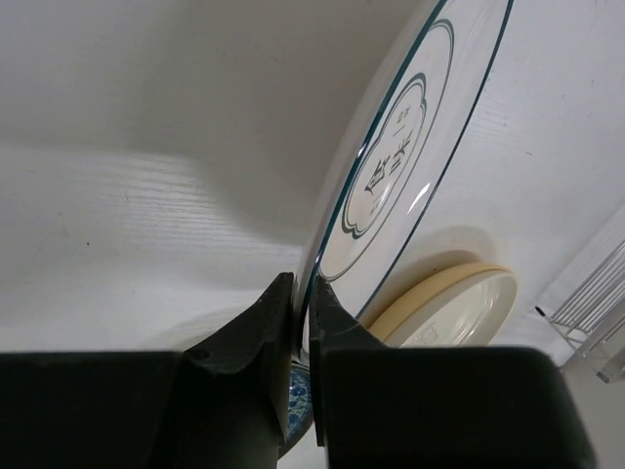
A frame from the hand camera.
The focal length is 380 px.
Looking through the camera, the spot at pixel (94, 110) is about 130 mm away.
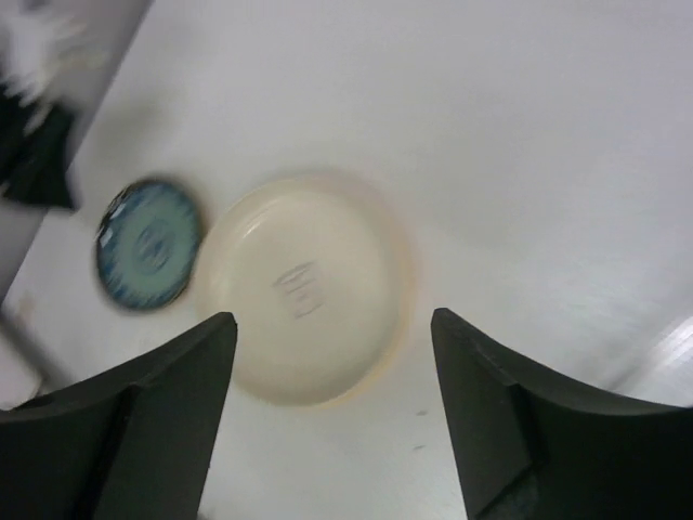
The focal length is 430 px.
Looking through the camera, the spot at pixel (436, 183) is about 363 mm away.
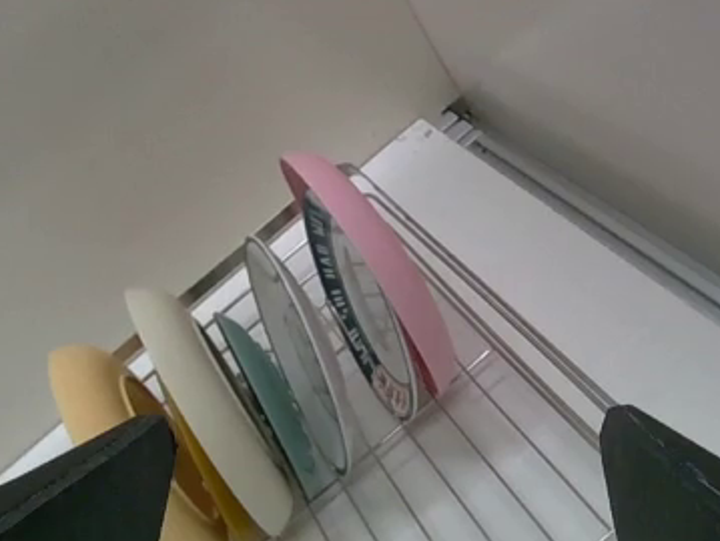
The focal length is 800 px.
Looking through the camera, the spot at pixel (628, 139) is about 573 mm away.
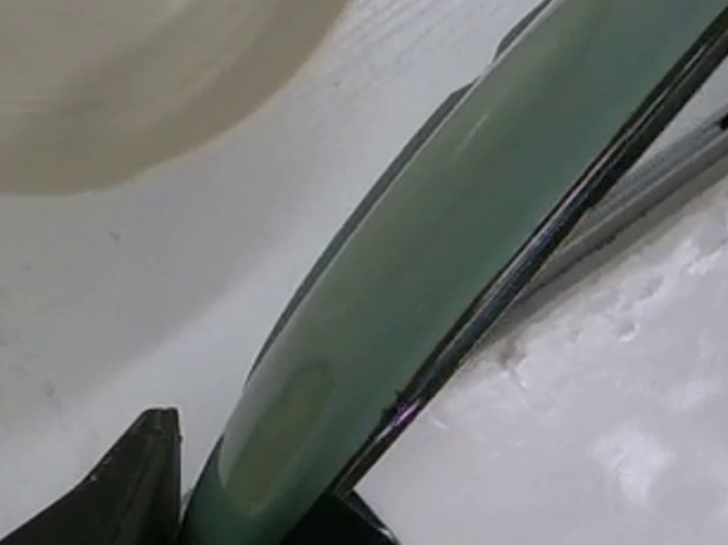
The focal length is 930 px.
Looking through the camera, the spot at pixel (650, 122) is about 94 mm away.
